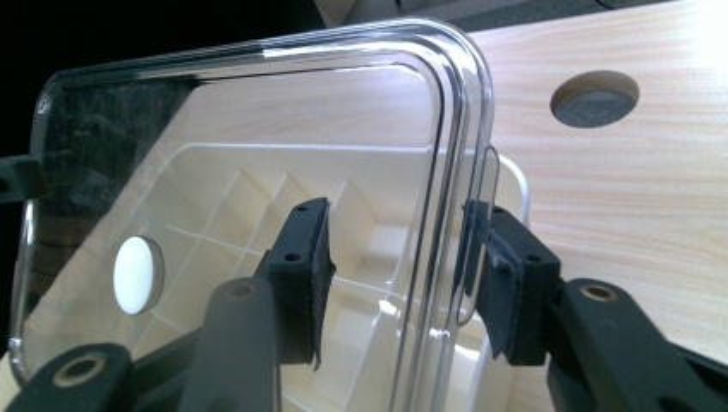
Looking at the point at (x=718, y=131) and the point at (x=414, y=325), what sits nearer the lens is the point at (x=414, y=325).
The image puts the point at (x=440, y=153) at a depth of 8.7 cm.
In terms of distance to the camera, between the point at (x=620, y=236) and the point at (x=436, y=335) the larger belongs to the point at (x=620, y=236).
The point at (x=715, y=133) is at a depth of 19.8 cm.
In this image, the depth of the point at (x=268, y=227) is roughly 24.4 cm.
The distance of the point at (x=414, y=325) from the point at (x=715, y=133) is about 22.0 cm.
